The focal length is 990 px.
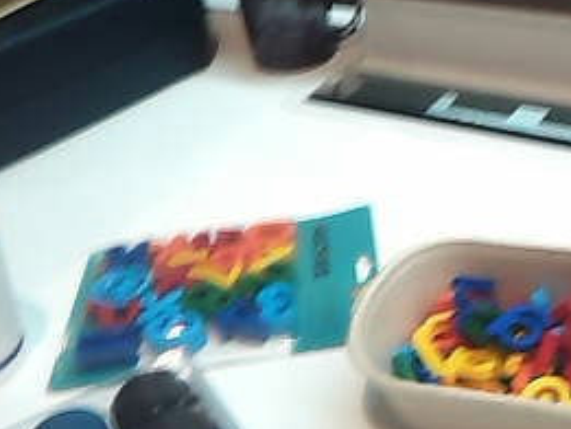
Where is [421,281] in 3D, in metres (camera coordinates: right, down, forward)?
(0.069, 0.034, 0.504)

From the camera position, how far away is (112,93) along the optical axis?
81.1 centimetres

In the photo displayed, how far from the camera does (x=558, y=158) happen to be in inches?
25.33

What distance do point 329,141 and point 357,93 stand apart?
76mm

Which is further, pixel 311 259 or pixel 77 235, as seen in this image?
pixel 77 235

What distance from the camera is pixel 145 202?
69.5cm

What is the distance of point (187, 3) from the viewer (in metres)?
0.834

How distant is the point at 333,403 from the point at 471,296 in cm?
8.5

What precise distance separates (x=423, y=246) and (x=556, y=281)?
2.73 inches

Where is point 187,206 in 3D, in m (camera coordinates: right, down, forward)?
(-0.065, -0.006, 0.680)

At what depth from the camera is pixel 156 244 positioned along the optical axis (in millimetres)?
623

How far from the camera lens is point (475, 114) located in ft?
2.342

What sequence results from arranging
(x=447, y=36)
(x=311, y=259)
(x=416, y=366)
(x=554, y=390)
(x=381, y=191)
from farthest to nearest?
(x=447, y=36)
(x=381, y=191)
(x=311, y=259)
(x=416, y=366)
(x=554, y=390)

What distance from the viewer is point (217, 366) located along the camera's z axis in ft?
1.759

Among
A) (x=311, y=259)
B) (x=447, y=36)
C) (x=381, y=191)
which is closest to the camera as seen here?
(x=311, y=259)

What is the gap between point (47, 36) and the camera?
75.9 centimetres

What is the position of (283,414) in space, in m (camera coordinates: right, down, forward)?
(0.000, 0.097, 0.497)

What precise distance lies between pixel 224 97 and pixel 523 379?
1.419 ft

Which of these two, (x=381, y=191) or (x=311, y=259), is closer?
(x=311, y=259)

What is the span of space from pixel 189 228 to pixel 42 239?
9.8cm

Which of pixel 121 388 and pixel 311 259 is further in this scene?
pixel 311 259

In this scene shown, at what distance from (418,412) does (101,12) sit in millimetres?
466

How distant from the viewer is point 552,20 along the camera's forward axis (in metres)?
0.708
